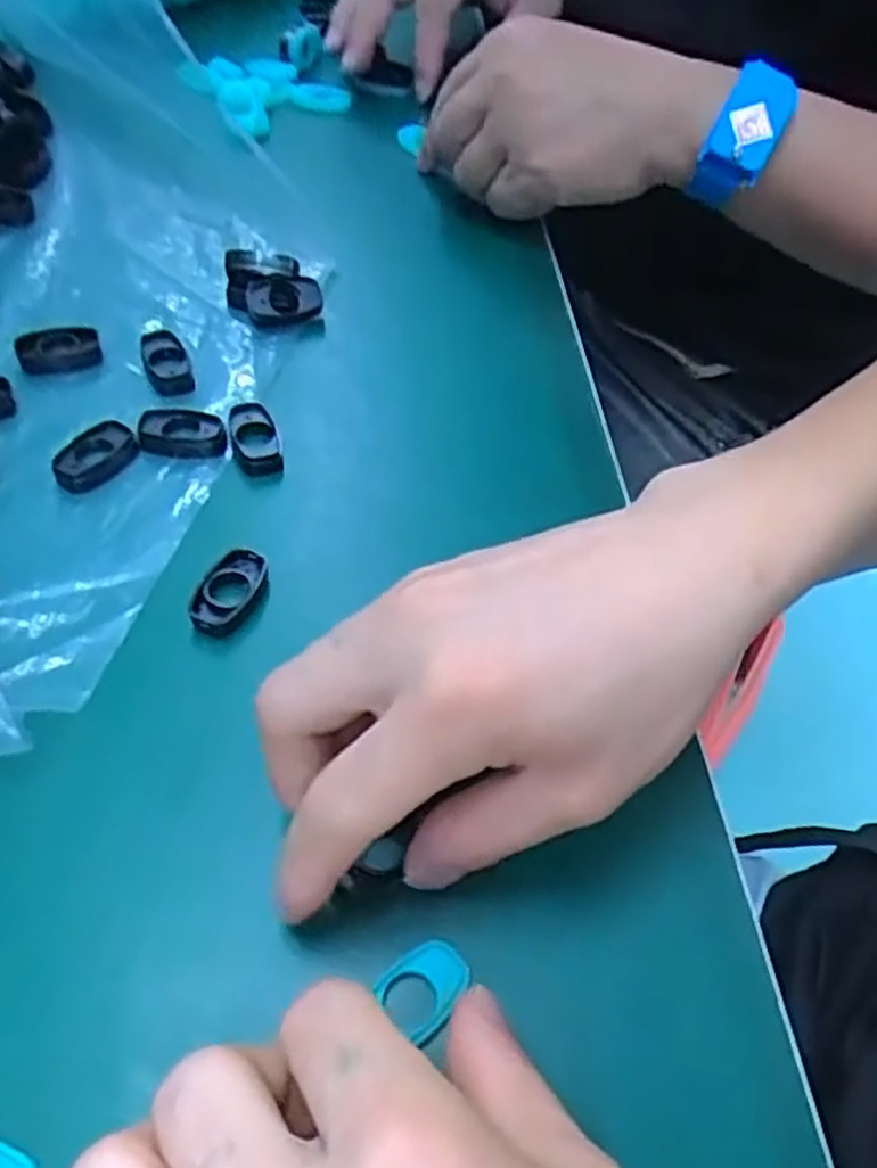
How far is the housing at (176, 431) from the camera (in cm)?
33.1
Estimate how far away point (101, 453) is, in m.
0.320
